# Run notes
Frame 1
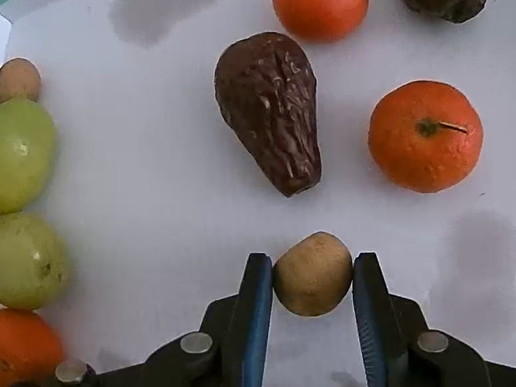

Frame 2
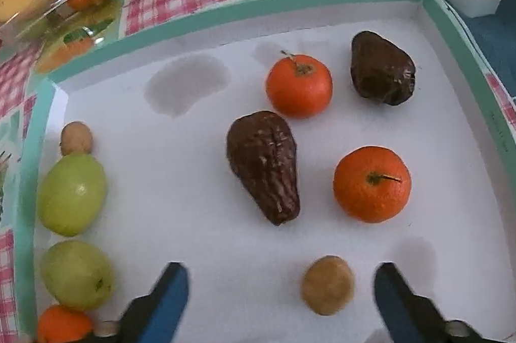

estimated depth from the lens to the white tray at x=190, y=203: 17 cm
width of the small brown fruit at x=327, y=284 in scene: 3 cm
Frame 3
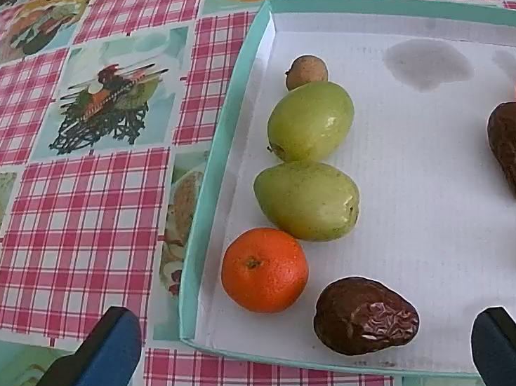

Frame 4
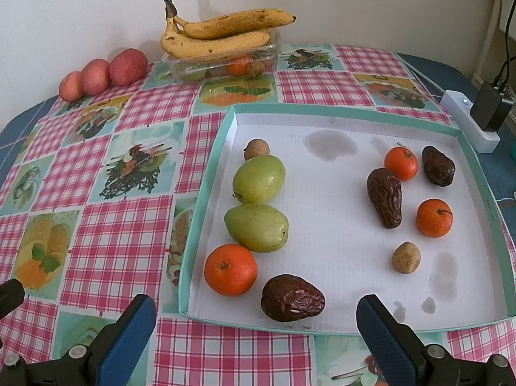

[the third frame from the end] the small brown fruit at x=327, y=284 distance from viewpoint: 13 cm
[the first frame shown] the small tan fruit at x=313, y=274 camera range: 12 cm
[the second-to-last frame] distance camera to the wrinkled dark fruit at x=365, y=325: 17 cm
